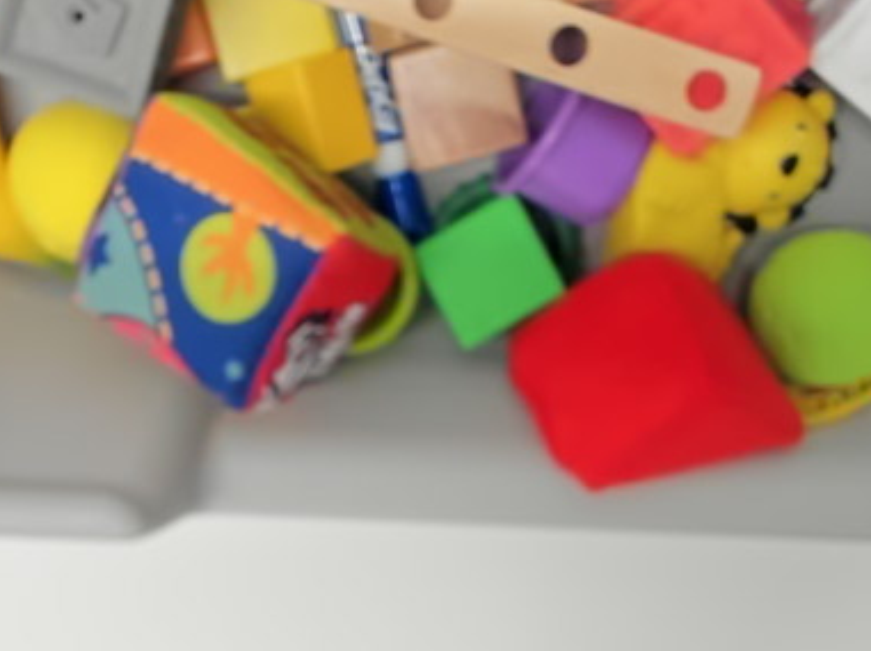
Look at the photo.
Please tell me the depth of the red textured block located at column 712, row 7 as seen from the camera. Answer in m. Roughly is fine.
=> About 0.40 meters.
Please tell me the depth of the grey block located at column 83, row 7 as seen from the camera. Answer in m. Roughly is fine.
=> About 0.39 meters.
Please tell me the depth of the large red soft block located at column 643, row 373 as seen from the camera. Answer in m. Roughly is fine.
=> About 0.42 meters.
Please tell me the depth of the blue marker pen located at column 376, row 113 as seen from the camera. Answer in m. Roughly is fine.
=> About 0.45 meters.
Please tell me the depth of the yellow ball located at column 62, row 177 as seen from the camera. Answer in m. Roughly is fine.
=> About 0.42 meters.
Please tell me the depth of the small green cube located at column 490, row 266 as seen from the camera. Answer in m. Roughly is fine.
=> About 0.45 meters.
